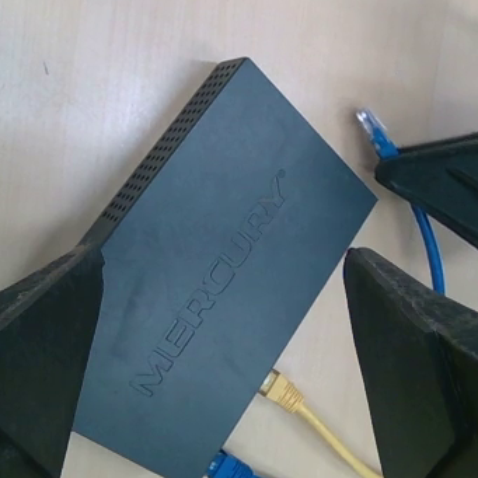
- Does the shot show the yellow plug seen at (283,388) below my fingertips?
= Yes
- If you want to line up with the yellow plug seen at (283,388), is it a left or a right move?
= right
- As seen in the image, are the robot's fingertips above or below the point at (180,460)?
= Above
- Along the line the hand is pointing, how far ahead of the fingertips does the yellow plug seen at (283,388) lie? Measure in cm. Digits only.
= 1.1
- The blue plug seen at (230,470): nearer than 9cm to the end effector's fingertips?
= No
